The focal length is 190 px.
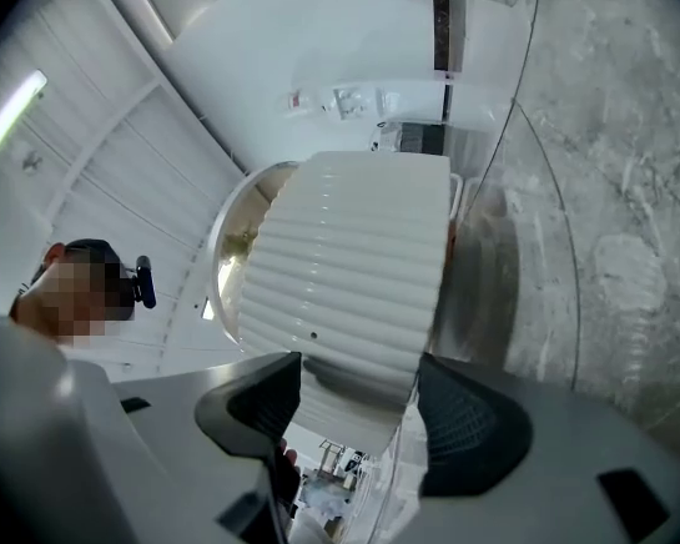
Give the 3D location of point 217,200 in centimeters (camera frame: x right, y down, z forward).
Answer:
(-176.3, -100.0, 239.4)

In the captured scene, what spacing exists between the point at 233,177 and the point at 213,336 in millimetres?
2512

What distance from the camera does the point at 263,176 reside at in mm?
391

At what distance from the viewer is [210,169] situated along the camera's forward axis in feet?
7.005

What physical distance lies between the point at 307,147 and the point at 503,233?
86.96 inches

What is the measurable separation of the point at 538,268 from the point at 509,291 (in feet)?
0.121

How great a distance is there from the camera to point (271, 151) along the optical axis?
6.647ft

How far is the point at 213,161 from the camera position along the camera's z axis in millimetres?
2140

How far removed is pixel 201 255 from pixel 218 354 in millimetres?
1802

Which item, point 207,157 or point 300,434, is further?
point 300,434

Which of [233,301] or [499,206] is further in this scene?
[233,301]

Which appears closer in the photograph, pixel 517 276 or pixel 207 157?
pixel 517 276

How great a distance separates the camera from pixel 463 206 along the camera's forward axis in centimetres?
28.5

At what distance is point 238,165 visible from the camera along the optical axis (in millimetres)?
2429

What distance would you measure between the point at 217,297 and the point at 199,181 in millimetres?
2631

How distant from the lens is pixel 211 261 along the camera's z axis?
334mm

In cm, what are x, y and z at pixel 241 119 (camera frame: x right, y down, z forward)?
(-113.1, -165.7, 163.6)

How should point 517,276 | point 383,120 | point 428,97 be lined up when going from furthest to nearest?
point 383,120
point 428,97
point 517,276

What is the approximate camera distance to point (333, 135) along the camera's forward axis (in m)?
1.584

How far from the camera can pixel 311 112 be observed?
3.954 feet

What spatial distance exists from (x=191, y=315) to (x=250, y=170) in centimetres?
219.3

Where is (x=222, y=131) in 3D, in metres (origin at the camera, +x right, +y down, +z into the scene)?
(-1.512, -1.721, 1.860)

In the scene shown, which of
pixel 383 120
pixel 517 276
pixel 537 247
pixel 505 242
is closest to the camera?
pixel 537 247
